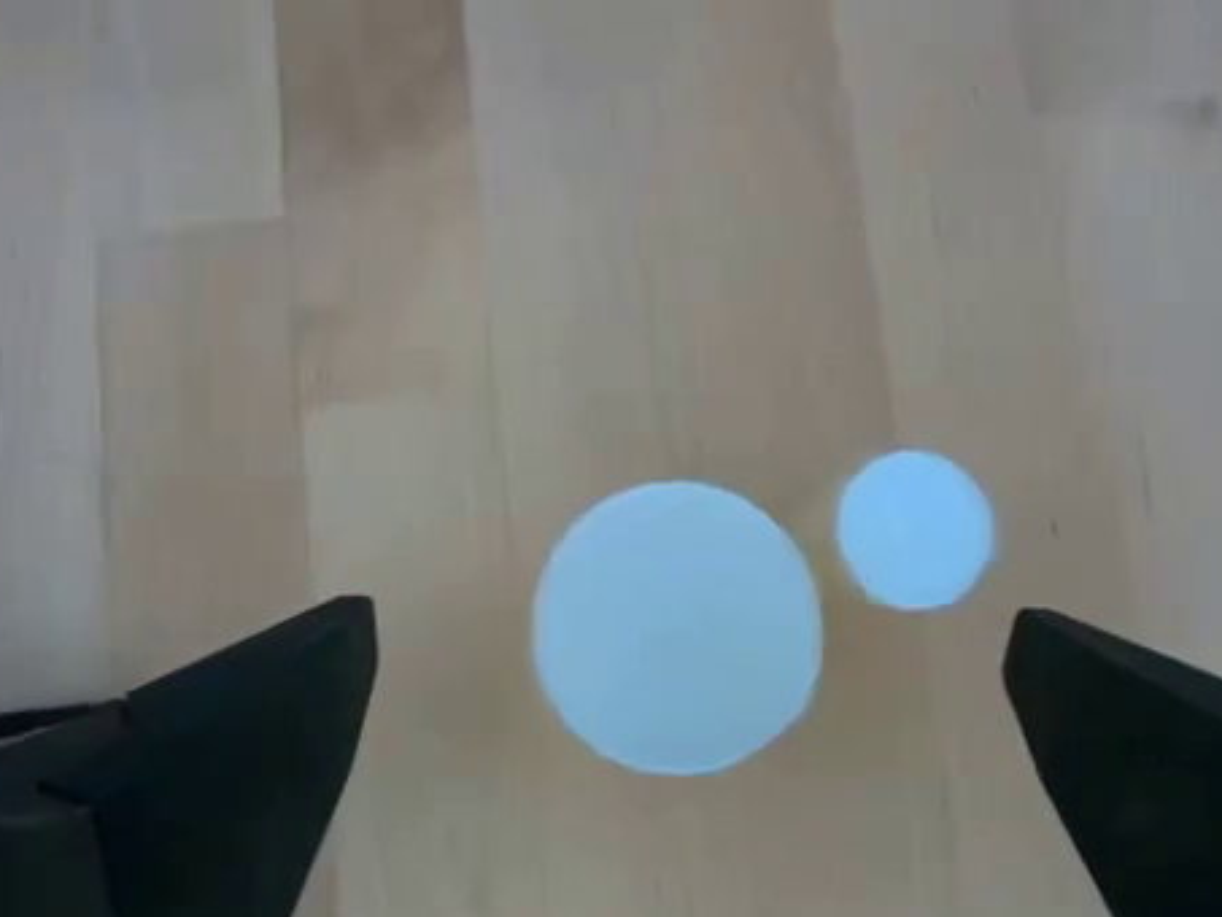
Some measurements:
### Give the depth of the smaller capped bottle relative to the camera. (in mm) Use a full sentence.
The distance from the camera to the smaller capped bottle comes out to 143 millimetres.

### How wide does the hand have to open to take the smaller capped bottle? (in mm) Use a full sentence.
Side to side, the width of the smaller capped bottle is about 26 millimetres.

